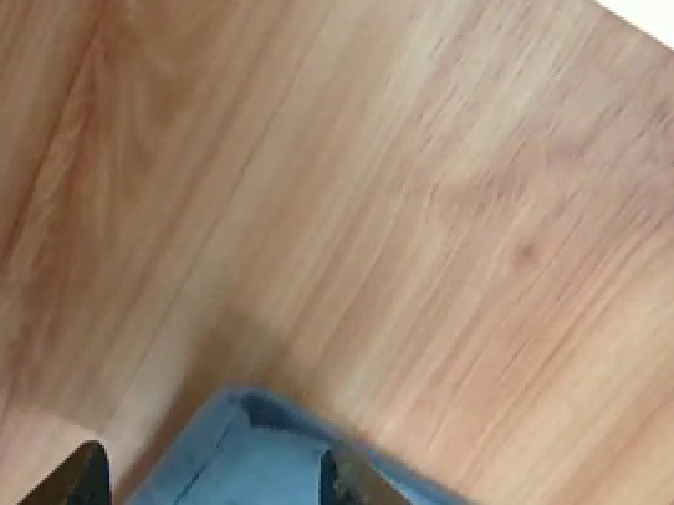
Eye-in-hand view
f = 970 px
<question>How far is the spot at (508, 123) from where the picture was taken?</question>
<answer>0.144 meters.</answer>
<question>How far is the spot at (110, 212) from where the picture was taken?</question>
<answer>0.141 meters.</answer>
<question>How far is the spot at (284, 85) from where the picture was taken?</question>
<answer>0.138 meters.</answer>
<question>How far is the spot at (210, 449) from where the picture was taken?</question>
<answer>0.154 meters.</answer>
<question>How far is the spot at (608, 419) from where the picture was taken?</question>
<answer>0.164 meters.</answer>
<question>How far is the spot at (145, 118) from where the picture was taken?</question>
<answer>0.137 meters.</answer>
